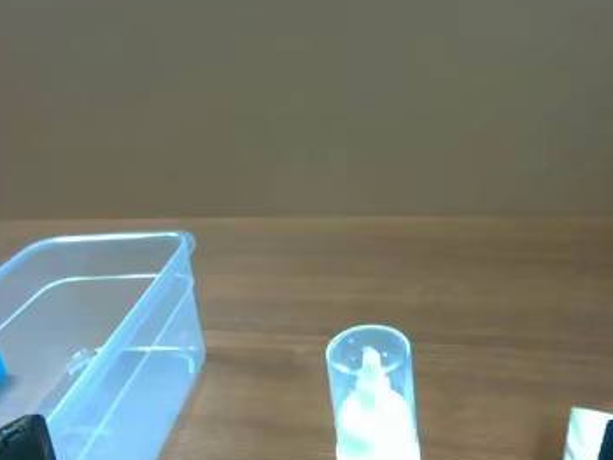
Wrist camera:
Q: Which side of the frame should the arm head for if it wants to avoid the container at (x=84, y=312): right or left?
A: Right.
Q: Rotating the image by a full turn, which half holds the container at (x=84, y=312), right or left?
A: Left.
